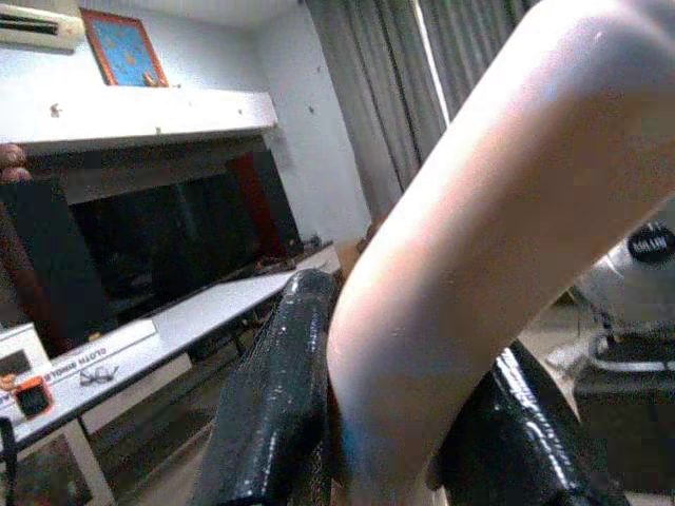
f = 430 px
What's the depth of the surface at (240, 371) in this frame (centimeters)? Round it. roughly 6 cm
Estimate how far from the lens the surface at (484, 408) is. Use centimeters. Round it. roughly 6 cm
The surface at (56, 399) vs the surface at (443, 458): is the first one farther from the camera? yep
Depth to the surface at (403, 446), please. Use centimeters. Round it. roughly 6 cm
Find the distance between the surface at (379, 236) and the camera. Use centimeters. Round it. roughly 6 cm
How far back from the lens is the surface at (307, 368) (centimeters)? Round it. roughly 6 cm
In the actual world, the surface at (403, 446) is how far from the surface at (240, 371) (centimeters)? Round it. roughly 3 cm
